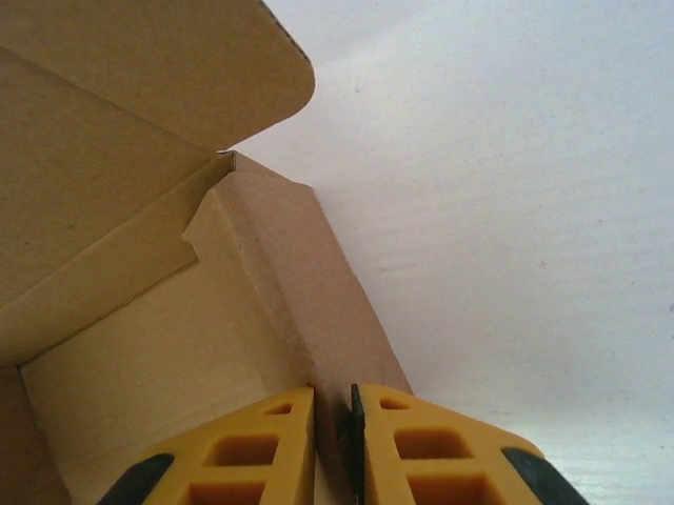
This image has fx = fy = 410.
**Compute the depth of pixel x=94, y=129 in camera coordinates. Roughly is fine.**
I'd estimate 3in.

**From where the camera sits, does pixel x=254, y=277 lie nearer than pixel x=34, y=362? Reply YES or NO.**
YES

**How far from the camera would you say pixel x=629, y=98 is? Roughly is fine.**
Approximately 4in.

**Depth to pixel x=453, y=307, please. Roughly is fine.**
Approximately 4in.

